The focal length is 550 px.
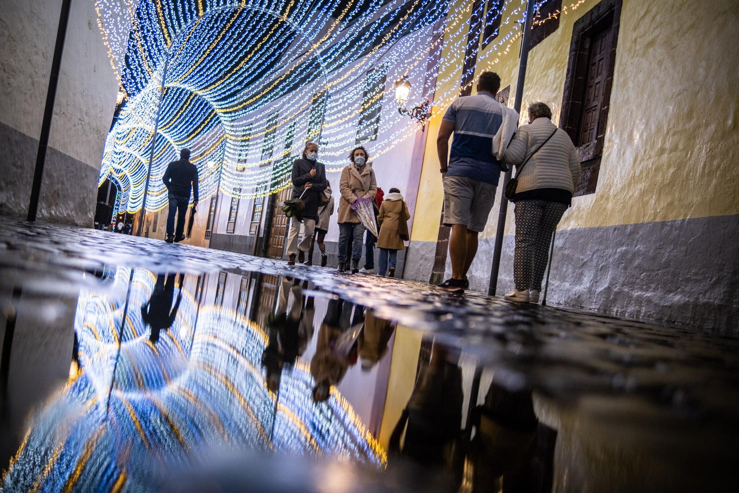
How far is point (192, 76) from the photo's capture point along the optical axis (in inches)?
658

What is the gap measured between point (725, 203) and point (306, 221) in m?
5.47

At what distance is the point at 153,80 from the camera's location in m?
16.2

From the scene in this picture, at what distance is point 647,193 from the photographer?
5141 mm

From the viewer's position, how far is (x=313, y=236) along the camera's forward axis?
8516mm

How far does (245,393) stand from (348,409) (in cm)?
13

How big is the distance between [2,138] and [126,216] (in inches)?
1562

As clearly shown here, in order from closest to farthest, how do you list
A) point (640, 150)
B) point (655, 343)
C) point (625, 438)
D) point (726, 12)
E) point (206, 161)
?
point (625, 438)
point (655, 343)
point (726, 12)
point (640, 150)
point (206, 161)

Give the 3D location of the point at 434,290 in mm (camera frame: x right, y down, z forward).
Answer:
(588, 400, 4926)

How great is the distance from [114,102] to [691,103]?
32.5 ft

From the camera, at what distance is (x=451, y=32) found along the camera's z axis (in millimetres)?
11305

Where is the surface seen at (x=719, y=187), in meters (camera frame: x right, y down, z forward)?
(2.74, -0.46, 4.26)

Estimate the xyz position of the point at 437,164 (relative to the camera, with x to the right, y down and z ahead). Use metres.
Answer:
(1.31, -1.58, 10.53)

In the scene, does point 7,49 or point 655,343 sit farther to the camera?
point 7,49

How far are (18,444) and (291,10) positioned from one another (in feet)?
44.2

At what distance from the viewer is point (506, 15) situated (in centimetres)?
914

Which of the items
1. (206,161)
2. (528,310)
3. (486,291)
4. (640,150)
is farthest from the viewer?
(206,161)

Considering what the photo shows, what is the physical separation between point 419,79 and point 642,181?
7.81 metres

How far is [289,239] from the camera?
805cm

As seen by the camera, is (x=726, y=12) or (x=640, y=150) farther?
(x=640, y=150)

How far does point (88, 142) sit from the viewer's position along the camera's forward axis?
31.5 ft

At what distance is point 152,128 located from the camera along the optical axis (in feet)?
66.0

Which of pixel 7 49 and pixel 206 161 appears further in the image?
pixel 206 161
